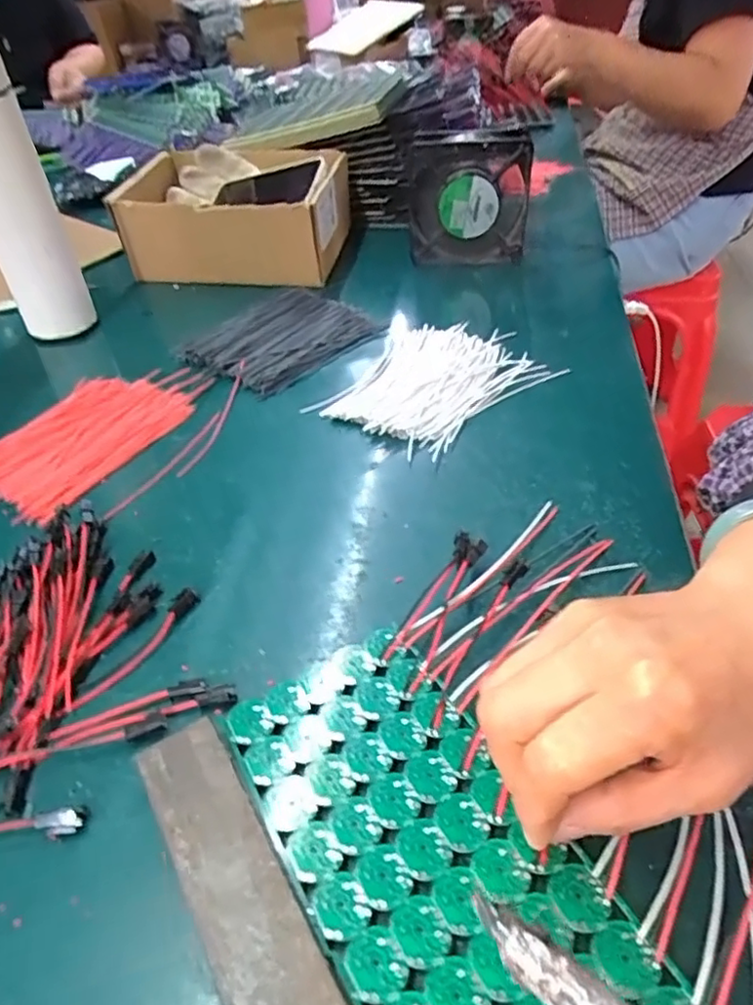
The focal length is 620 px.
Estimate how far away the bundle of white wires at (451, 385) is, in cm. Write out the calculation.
Edge pixels: (304, 410), (567, 371)
True size ~ 21.2 cm
Apparent size = sqrt((567 - 304)**2 + (410 - 371)**2) = 266 px
Distance from the camera = focal length * true size / apparent size = 620 * 21.2 / 266 = 49.4 cm
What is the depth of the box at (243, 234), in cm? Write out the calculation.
Edge pixels: (110, 214), (351, 214)
True size ~ 26.5 cm
Apparent size = 351 - 110 = 241 px
Distance from the camera = focal length * true size / apparent size = 620 * 26.5 / 241 = 68.2 cm
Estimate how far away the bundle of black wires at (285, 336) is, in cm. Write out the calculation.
Edge pixels: (182, 355), (387, 324)
True size ~ 18.7 cm
Apparent size = sqrt((387 - 182)**2 + (355 - 324)**2) = 207 px
Distance from the camera = focal length * true size / apparent size = 620 * 18.7 / 207 = 56.0 cm
